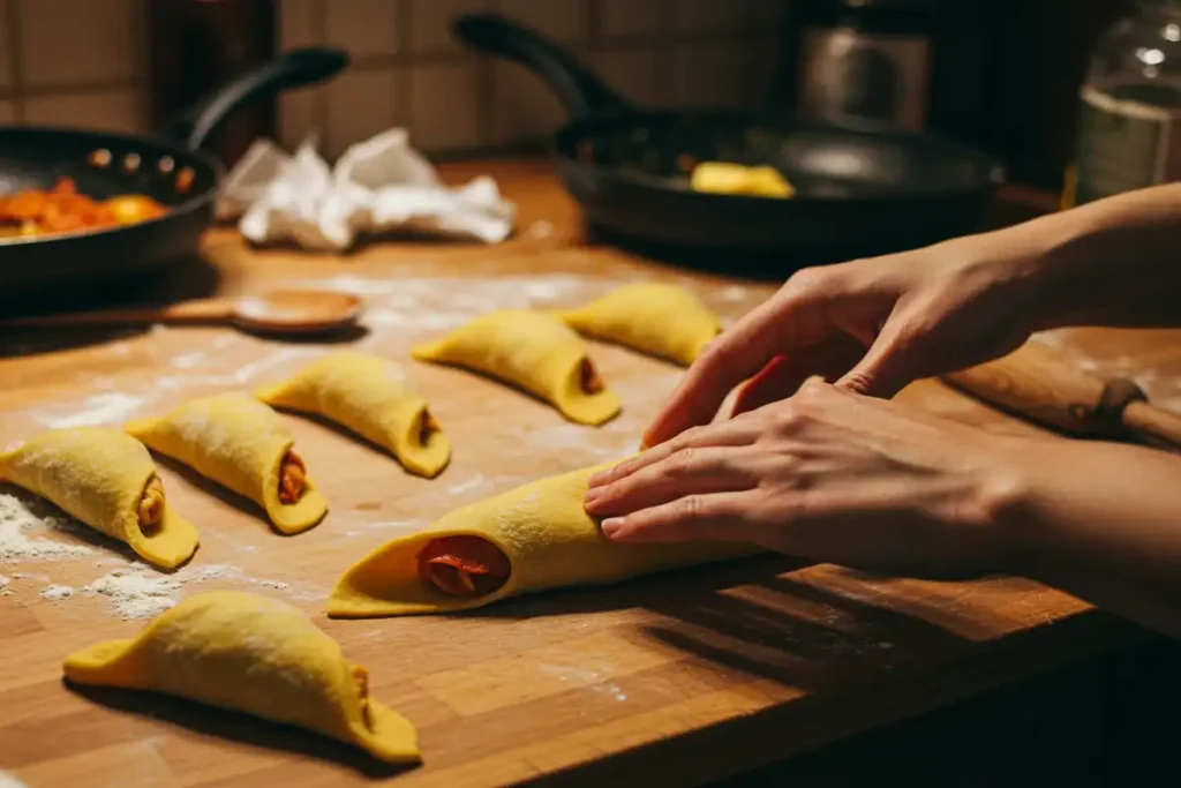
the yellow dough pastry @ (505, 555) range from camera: 0.82 m
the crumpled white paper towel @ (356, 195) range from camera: 1.24 m
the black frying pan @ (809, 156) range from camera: 1.33 m
